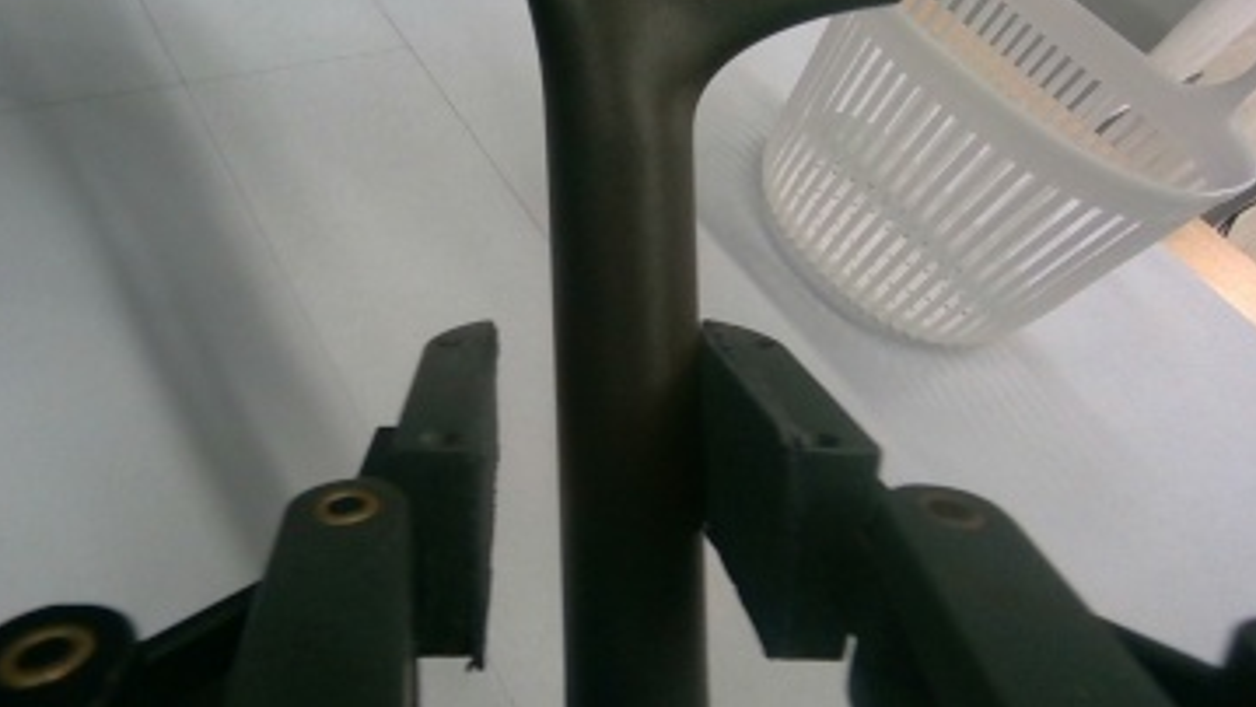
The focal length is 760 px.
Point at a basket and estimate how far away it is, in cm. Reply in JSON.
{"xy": [995, 152], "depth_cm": 22.4}
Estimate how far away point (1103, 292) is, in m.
0.342
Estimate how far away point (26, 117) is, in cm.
25.2
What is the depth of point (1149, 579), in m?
0.257
